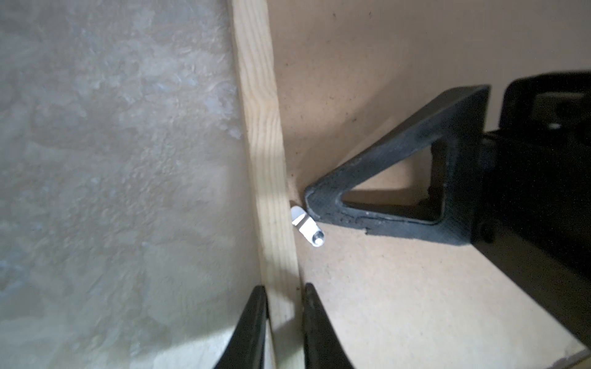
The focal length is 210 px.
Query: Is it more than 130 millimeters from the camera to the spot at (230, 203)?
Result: no
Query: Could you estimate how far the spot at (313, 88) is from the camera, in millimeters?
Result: 98 millimeters
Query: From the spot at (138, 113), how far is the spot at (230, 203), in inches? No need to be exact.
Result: 2 inches
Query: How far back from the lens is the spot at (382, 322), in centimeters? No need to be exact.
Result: 11 centimeters
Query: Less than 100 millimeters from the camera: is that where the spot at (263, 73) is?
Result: yes
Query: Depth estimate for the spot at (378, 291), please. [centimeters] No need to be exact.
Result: 11 centimeters
